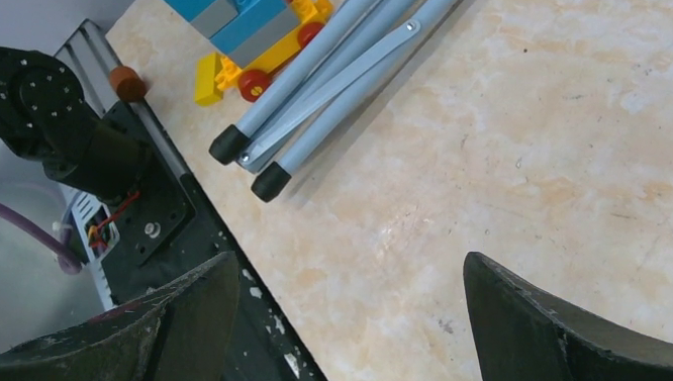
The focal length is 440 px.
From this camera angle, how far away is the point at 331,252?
0.987 ft

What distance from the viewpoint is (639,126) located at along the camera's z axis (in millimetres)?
232

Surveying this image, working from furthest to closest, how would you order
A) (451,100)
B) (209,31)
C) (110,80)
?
(110,80), (209,31), (451,100)

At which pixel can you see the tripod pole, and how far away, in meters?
(329, 76), 0.308 meters

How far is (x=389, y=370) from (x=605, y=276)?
0.425ft

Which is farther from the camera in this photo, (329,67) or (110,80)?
(110,80)

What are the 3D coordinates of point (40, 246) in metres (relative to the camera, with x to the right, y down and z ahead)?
(-0.308, 0.058, 0.470)

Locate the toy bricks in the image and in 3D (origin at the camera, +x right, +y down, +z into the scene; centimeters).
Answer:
[237, 15], at (-7.3, -13.1, 33.5)

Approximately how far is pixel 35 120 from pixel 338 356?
0.27 meters

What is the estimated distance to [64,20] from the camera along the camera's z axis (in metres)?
0.60

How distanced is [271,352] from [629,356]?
0.858 ft

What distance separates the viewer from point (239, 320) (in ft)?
1.03

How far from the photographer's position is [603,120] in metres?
0.24

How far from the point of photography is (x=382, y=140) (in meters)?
0.31

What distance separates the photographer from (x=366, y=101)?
0.33 m

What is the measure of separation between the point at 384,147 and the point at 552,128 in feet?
0.36

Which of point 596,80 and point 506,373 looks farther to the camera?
point 596,80

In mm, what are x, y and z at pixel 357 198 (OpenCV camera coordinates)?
(15, 6, 306)

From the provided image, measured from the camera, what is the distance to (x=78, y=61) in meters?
0.58
